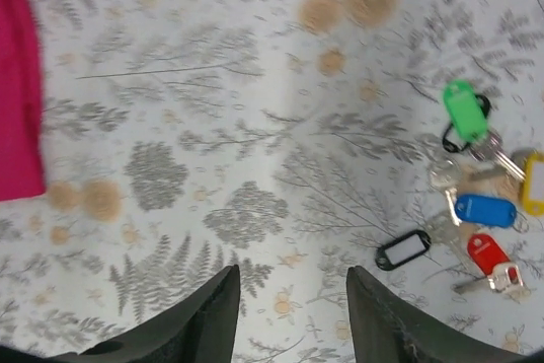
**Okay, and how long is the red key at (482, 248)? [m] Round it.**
0.03 metres

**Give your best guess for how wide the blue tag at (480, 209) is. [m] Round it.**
0.02 metres

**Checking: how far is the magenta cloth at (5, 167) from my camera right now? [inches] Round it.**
14 inches

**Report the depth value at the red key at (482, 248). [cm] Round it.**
32 centimetres

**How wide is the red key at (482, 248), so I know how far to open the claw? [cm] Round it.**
2 centimetres

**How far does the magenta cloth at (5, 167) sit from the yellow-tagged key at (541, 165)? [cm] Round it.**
45 centimetres

